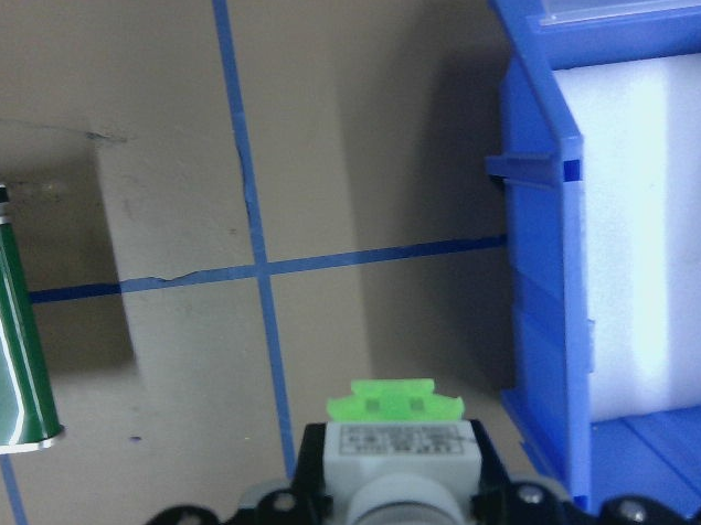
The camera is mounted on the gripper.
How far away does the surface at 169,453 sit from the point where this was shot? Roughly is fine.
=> 43 cm
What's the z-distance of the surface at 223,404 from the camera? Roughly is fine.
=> 42 cm
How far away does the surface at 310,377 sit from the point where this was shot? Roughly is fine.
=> 42 cm
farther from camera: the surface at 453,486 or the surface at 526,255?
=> the surface at 526,255
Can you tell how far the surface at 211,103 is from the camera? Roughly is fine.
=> 37 cm
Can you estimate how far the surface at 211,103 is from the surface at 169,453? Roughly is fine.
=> 29 cm
